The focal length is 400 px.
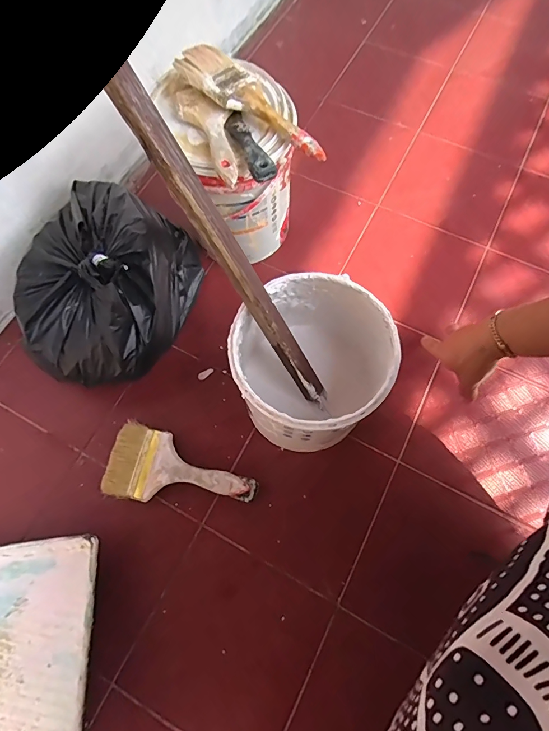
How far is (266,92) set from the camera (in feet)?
1.673

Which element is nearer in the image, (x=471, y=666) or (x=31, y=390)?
(x=471, y=666)

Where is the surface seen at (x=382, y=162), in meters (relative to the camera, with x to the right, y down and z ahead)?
(0.201, -0.379, 0.735)

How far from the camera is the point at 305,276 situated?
1.480ft

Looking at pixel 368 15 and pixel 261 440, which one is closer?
pixel 261 440

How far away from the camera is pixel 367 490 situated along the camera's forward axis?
54.6cm

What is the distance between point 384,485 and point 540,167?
2.134ft

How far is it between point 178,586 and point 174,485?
0.126 meters

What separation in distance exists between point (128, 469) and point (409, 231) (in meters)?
0.590

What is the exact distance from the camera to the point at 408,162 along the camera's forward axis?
72.5 centimetres

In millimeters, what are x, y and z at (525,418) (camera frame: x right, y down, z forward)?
(362, 76, 569)

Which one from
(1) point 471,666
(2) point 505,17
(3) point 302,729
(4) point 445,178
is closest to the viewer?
(1) point 471,666

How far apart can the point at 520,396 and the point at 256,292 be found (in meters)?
0.436

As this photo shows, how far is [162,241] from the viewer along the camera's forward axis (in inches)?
21.71

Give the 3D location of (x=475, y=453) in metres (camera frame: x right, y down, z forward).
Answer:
(0.285, 0.124, 0.561)

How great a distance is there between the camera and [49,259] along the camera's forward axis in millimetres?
496

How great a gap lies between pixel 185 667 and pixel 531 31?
49.69 inches

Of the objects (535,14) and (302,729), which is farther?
(535,14)

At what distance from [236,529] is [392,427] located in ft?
0.853

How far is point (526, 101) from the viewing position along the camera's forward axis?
2.583 ft

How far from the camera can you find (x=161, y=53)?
676 millimetres

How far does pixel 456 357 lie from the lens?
456mm

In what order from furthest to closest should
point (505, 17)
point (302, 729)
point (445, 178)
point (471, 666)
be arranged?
point (505, 17) > point (445, 178) > point (302, 729) > point (471, 666)
